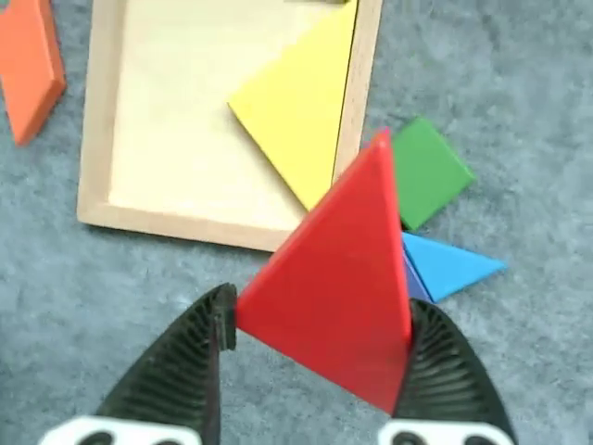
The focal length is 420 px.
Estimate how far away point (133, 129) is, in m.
0.189
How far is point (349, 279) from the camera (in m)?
0.102
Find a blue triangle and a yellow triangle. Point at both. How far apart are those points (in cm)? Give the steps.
Blue triangle: pixel (447, 265), depth: about 17.5 cm
Yellow triangle: pixel (295, 103), depth: about 17.5 cm
Gap in the image plane: about 9.3 cm
Depth gap = 17.5 - 17.5 = 0.0 cm
Total distance = sqrt(gap in the image plane^2 + depth gap^2) = sqrt(9.3^2 + 0.0^2) = 9.3 cm
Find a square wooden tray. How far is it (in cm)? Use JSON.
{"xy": [94, 207], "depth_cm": 18.8}
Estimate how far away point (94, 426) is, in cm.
7.2
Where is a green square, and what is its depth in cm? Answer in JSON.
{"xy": [425, 171], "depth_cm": 17.4}
